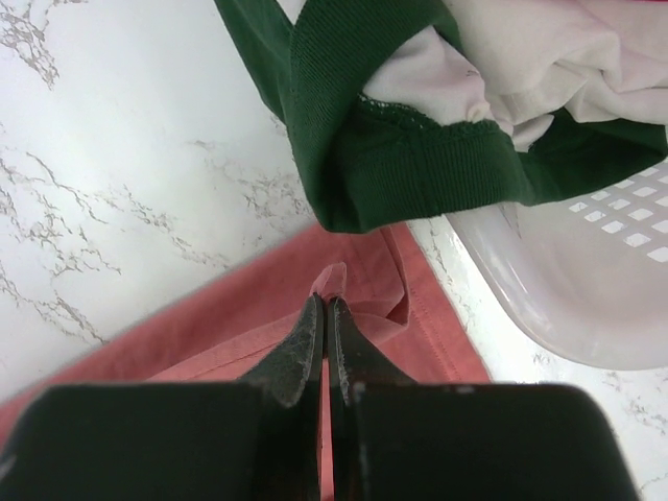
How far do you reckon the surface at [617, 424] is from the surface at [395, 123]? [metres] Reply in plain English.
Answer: Measured in 3D, the distance from the surface at [617, 424] to the surface at [395, 123] is 0.222 metres.
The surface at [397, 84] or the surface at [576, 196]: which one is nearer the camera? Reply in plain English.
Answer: In the depth comparison of the surface at [397, 84] and the surface at [576, 196], the closer one is the surface at [397, 84].
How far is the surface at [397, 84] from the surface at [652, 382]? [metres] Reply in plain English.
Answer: The actual distance between the surface at [397, 84] and the surface at [652, 382] is close to 0.222 metres.
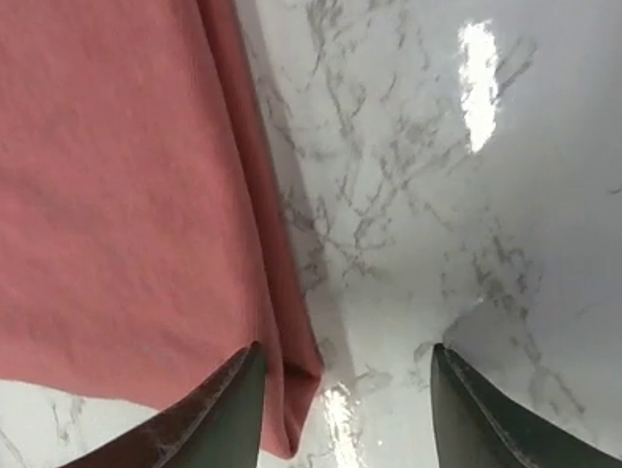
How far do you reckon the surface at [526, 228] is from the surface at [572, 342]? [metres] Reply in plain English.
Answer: Measured in 3D, the distance from the surface at [526, 228] to the surface at [572, 342] is 0.027 metres.
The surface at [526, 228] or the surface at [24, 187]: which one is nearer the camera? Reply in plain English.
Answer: In the depth comparison of the surface at [526, 228] and the surface at [24, 187], the closer one is the surface at [526, 228].
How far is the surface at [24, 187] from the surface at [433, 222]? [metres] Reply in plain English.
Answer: The actual distance between the surface at [24, 187] and the surface at [433, 222] is close to 0.124 metres.
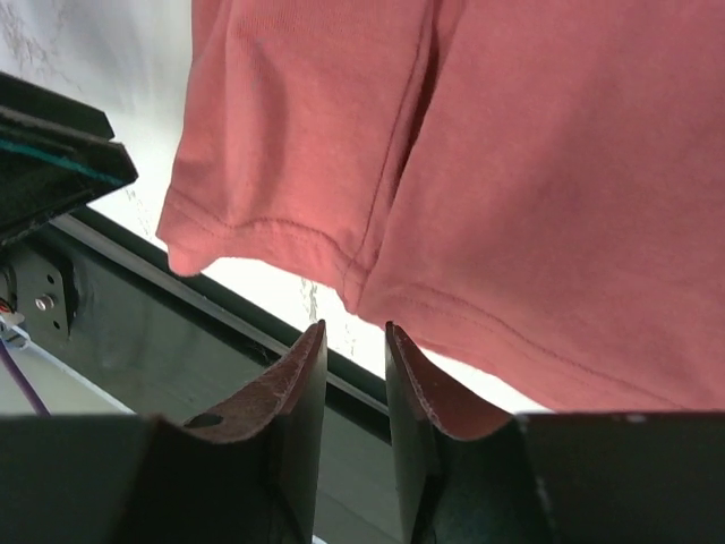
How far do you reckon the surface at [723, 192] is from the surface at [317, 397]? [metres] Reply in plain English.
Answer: Measured in 3D, the distance from the surface at [723, 192] to the surface at [317, 397] is 0.121 metres.
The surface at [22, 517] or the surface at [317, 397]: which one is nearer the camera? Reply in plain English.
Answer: In the depth comparison of the surface at [22, 517] and the surface at [317, 397], the closer one is the surface at [22, 517].
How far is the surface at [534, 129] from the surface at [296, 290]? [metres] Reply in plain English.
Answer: The actual distance between the surface at [534, 129] and the surface at [296, 290] is close to 0.122 metres.
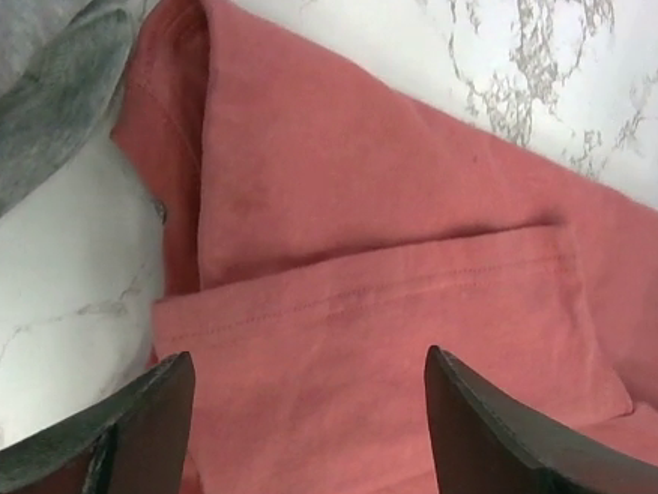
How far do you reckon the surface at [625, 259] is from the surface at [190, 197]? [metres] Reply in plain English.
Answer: Measured in 3D, the distance from the surface at [625, 259] to the surface at [190, 197] is 0.226 metres.
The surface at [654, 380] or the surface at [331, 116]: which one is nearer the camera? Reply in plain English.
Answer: In the depth comparison of the surface at [654, 380] and the surface at [331, 116], the closer one is the surface at [331, 116].
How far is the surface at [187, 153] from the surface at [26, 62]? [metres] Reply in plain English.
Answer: The actual distance between the surface at [187, 153] and the surface at [26, 62] is close to 0.053 metres.
